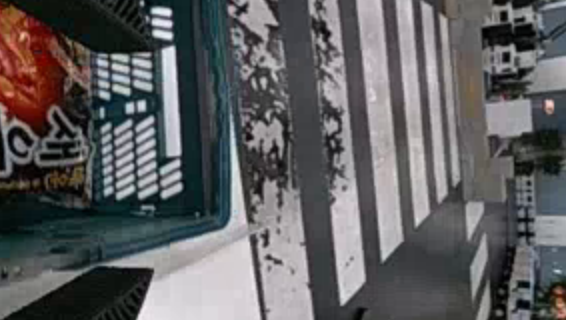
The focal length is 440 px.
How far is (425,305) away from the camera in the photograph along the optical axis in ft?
13.576

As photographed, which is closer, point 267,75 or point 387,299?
point 267,75

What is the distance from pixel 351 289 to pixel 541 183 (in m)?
12.231

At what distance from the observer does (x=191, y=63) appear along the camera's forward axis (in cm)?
32.5

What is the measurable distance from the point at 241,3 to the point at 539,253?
13759 mm

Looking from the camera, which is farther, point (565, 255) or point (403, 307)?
point (565, 255)

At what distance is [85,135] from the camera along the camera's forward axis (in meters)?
0.351

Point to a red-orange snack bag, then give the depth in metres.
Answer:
(7, 71), 0.294 metres

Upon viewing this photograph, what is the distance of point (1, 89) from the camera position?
29.1 cm

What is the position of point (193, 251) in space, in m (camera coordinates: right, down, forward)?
(-0.099, 0.101, 0.488)

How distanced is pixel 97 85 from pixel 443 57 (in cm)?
553.5

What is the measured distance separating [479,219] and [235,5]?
6782 mm

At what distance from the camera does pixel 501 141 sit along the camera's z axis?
28.663ft

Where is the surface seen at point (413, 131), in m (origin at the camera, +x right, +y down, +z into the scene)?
(1.220, -0.273, 4.003)

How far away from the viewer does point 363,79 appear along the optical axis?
3016 millimetres

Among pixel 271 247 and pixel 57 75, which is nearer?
pixel 57 75

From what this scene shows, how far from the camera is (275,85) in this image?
2054 mm

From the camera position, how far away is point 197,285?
514 millimetres
